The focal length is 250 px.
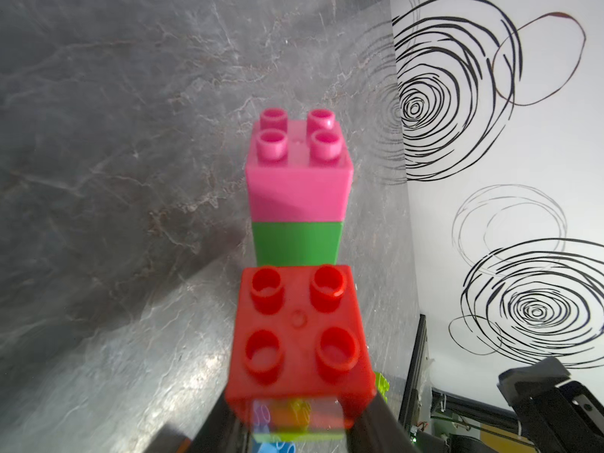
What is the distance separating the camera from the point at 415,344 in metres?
0.626

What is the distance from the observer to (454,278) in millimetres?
637

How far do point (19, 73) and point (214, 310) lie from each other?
4.18 inches

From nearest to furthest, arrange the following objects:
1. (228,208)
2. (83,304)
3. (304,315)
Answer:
(304,315), (83,304), (228,208)

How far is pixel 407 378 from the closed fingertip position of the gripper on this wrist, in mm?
581

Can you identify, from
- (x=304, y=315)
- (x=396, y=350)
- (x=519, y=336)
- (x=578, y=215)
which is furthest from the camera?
(x=519, y=336)

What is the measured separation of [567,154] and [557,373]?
392 millimetres

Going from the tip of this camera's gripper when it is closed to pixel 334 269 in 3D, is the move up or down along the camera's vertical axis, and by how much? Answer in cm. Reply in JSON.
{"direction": "up", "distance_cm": 4.0}

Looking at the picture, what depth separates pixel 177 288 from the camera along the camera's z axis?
0.113m

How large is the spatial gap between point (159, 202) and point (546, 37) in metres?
0.618

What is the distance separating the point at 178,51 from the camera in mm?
113

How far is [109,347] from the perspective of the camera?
0.297ft

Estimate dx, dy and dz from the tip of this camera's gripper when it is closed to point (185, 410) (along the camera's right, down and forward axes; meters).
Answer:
(-0.052, 0.028, 0.020)

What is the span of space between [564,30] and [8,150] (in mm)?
657

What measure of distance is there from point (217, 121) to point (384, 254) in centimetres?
33.0

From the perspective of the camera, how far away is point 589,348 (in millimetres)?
561

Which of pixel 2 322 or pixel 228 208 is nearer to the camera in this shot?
pixel 2 322

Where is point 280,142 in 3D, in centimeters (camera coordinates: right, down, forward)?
(-0.6, -2.2, 7.0)

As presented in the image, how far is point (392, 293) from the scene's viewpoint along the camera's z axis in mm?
434

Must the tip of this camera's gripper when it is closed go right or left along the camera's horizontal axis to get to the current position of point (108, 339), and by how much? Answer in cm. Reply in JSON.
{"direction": "left", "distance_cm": 6.8}

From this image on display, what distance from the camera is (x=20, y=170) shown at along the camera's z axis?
0.237 ft

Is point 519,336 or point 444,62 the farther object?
point 519,336

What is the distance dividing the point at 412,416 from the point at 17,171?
65.5 centimetres

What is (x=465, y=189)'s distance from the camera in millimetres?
554

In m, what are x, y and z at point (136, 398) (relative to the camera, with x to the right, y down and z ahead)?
(-0.065, 0.063, 0.098)

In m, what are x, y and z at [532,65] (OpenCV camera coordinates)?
(0.390, -0.256, 0.439)

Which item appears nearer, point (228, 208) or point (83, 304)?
point (83, 304)
